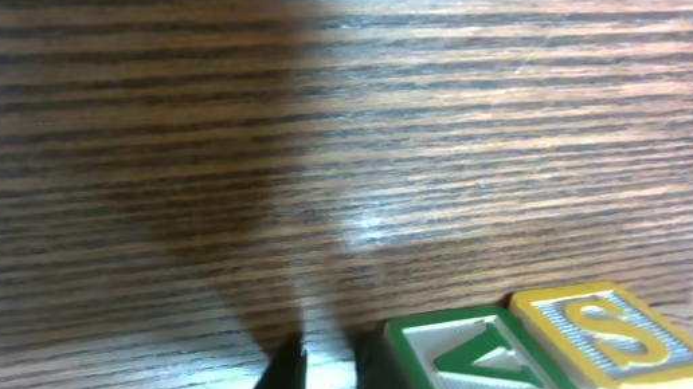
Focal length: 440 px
is the point at column 86, row 230 nearer to camera compared to the point at column 511, row 294 Yes.
Estimate depth: the point at column 143, row 263. (Unit: inches) Reply in plain English. I'd say 3.0 in.
How far is the point at column 159, row 386 from me, looking through this camera, in inches? Reply in plain English. Roughly 3.5 in from the viewpoint.
I'd like the distance from the camera to the point at column 508, row 368. (Unit: inches) Reply in plain English. Estimated at 3.5 in.
Tell me how far into the scene the point at column 328, row 356 sits, measured from the camera. (Unit: inches) Reply in plain English. Its depth is about 3.8 in.
